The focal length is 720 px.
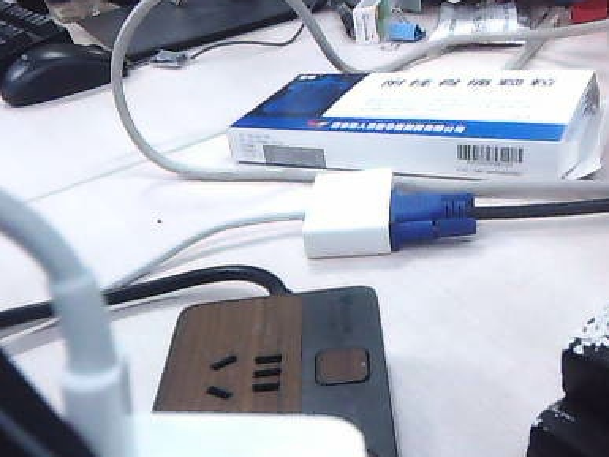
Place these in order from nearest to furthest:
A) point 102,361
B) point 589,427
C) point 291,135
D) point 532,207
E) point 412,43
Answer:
point 102,361 → point 589,427 → point 532,207 → point 291,135 → point 412,43

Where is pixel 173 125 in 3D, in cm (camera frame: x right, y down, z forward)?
(-9.6, -7.5, 52.5)

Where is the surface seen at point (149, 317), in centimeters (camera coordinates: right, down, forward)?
(-6.8, 3.9, 31.0)

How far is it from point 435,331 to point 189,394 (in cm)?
10.6

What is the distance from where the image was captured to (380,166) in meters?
0.40

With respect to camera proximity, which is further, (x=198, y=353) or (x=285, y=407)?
(x=198, y=353)

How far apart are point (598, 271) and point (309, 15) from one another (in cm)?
25.4

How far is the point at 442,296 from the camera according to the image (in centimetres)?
29.4

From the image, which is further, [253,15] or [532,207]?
[253,15]

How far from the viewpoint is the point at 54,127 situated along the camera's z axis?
0.56 m

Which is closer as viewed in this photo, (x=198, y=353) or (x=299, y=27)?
(x=198, y=353)

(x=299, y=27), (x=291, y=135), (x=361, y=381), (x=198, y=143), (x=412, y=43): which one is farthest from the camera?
(x=299, y=27)

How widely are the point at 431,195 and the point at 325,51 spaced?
0.18 meters

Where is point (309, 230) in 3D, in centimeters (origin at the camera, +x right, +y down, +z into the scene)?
(0.2, 0.1, 32.8)

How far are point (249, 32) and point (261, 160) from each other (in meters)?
0.33

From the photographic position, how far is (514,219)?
33.7 cm

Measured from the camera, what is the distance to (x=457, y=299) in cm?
29.1

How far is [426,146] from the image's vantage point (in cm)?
38.0

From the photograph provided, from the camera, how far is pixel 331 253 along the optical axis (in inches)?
13.00

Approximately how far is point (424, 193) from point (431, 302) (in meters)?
0.07

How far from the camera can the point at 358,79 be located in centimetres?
47.1

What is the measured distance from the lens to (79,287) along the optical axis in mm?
73

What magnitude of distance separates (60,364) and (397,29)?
1.406 feet
